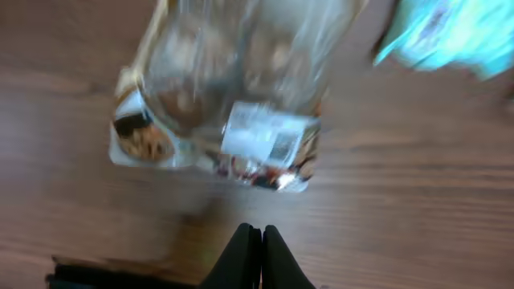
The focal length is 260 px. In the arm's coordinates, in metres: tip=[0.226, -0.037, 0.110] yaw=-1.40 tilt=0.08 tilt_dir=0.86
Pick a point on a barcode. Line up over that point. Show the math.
Barcode: pixel (281, 152)
Going straight down, the gripper lands at: (263, 149)
Offset right in the picture ≈ 0.013 m
Offset up in the picture ≈ -0.003 m
Picture right, in the arm's axes = (cos(yaw), sin(yaw)) = (cos(-1.40), sin(-1.40)) = (0.170, -0.985)
Picture up, in the arm's axes = (-sin(yaw), cos(yaw)) = (0.985, 0.170)
Move = offset right * picture right + offset up * picture up = 0.013 * (0.170, -0.985) + (-0.003) * (0.985, 0.170) = (-0.001, -0.013) m
Goal = tip + move = (0.226, -0.037) + (-0.001, -0.013) = (0.225, -0.050) m
Length of the move = sqrt((-0.001)^2 + (-0.013)^2) = 0.013 m
Already lined up (within 0.02 m)? 0.013 < 0.02, so yes
